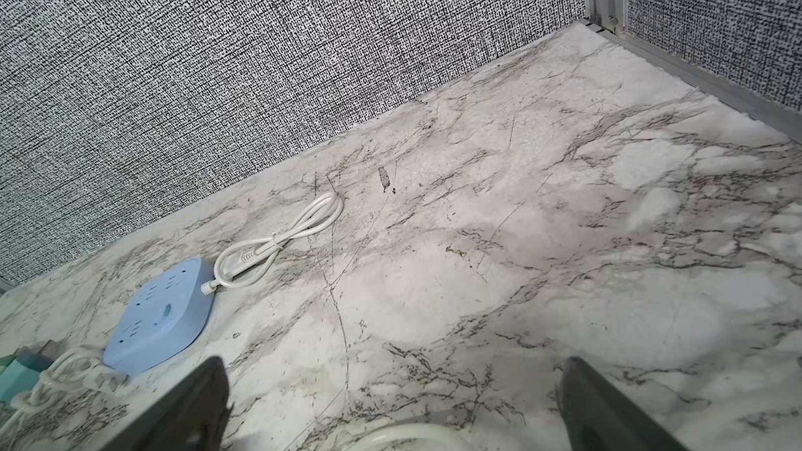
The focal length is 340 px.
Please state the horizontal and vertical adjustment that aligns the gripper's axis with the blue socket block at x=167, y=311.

left 23.3 centimetres; down 16.5 centimetres

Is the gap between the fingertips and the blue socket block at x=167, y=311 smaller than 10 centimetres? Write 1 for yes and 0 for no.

0

